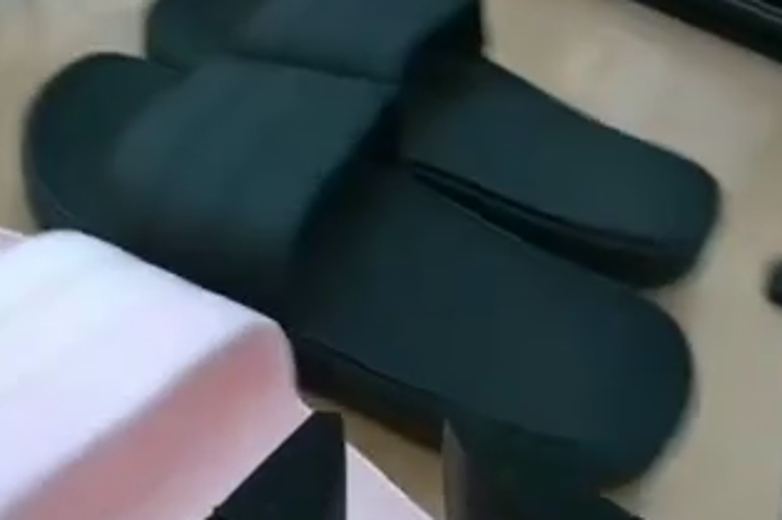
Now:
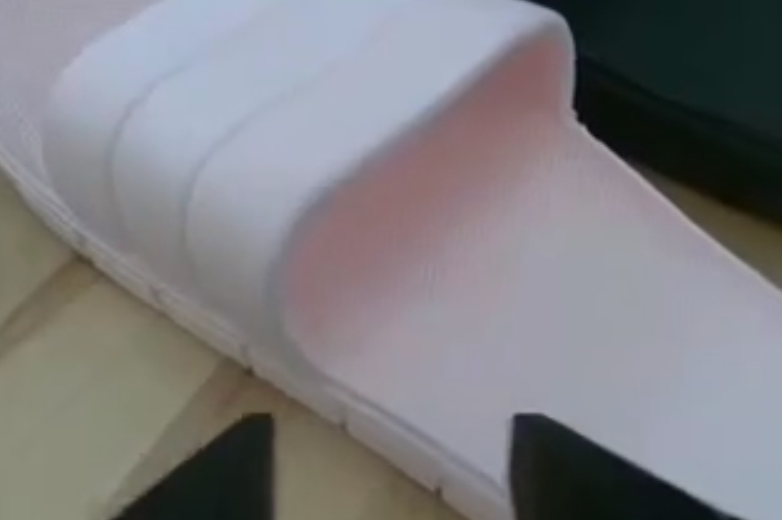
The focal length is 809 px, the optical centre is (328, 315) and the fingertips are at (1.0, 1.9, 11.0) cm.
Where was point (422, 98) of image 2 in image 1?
[128, 401]
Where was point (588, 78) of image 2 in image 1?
[310, 355]
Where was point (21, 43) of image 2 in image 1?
out of view
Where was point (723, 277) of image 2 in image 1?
out of view
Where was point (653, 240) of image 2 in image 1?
[356, 505]
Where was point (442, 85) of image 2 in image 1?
[149, 388]
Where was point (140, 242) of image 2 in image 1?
out of view
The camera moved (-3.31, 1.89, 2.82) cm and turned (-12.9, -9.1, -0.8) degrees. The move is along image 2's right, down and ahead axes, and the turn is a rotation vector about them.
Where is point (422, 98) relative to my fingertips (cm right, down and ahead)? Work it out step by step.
Match in image 1: (128, 401)
Lens distortion: small
Without the rotation = (128, 401) rotated by (12.9, 9.1, 0.8) degrees = (261, 216)
Disparity in x = 261 - 422 = -161 px
Pixels from centre = 261 - 328 = -67 px
Depth = (focal length * move right - pixels from centre * move ahead) / disparity = (809 * (-3.31) - (-67) * 2.82) / (-161) = (-2677.79 - (-188.94)) / (-161) = -2488.85 / (-161) = 15.5 cm
Right of the camera = (x - centre x) * depth / focal length = (422 - 328) * 15.5 / 809 = 1.8 cm
Down from the camera = (y - centre y) * depth / focal length = (98 - 315) * 15.5 / 809 = -4.2 cm
Offset = (right, down, depth) - fingertips = (1.8, -4.2, 15.5) - (1.0, 1.9, 11.0) = (0.8, -6.1, 4.5) cm
Is that point where the fingertips would close? no
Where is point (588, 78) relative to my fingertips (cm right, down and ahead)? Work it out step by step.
Match in image 1: (310, 355)
Lens distortion: small
Without the rotation = (310, 355) rotated by (12.9, 9.1, 0.8) degrees = (441, 171)
Disparity in x = 441 - 588 = -147 px
Pixels from centre = 441 - 328 = 113 px
Depth = (focal length * move right - pixels from centre * move ahead) / disparity = (809 * (-3.31) - 113 * 2.82) / (-147) = (-2677.79 - 318.66) / (-147) = -2996.45 / (-147) = 20.4 cm
Right of the camera = (x - centre x) * depth / focal length = (588 - 328) * 20.4 / 809 = 6.6 cm
Down from the camera = (y - centre y) * depth / focal length = (78 - 315) * 20.4 / 809 = -6.0 cm
Offset = (right, down, depth) - fingertips = (6.6, -6.0, 20.4) - (1.0, 1.9, 11.0) = (5.6, -7.9, 9.4) cm
Is that point where the fingertips would close? no
